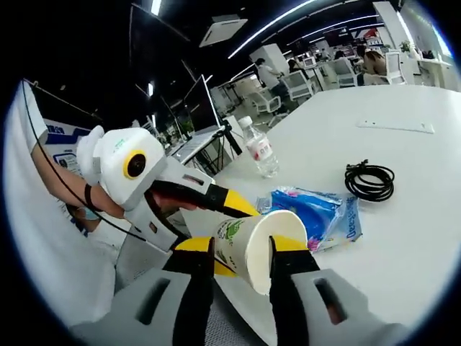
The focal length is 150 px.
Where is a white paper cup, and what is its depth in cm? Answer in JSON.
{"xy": [242, 243], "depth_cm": 9.9}
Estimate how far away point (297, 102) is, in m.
2.852
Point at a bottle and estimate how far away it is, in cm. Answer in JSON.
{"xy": [256, 142], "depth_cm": 37.0}
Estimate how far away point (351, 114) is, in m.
0.447
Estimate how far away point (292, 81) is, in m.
2.478
